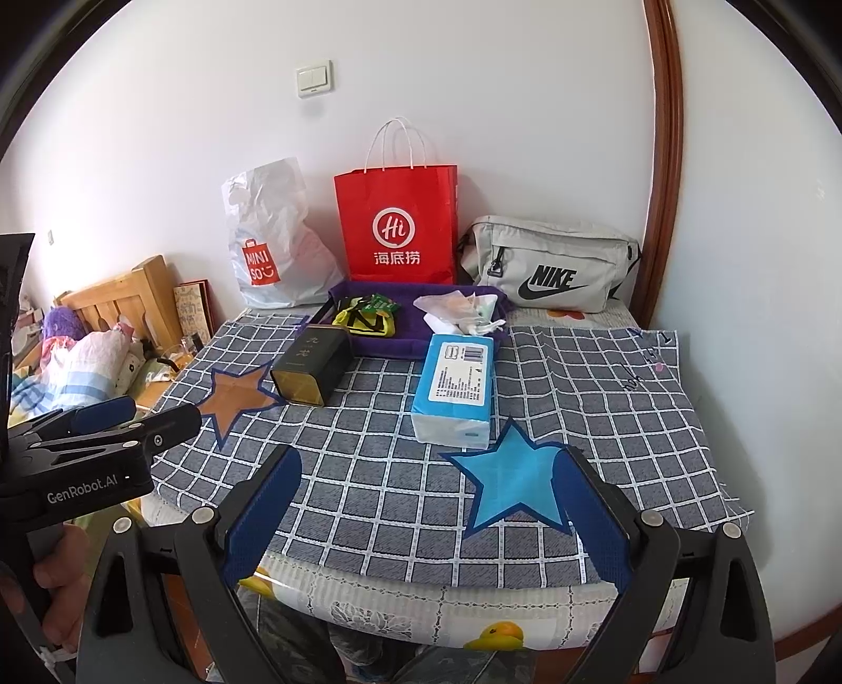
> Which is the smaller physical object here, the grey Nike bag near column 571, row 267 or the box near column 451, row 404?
the box
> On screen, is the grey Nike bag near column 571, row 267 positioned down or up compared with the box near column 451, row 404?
up
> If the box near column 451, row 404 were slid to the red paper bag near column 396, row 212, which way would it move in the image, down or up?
up
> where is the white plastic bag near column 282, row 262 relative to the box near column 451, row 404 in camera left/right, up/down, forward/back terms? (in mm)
left 316 millimeters, up 243 millimeters, forward 218 millimeters
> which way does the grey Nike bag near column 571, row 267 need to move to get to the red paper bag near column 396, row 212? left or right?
left
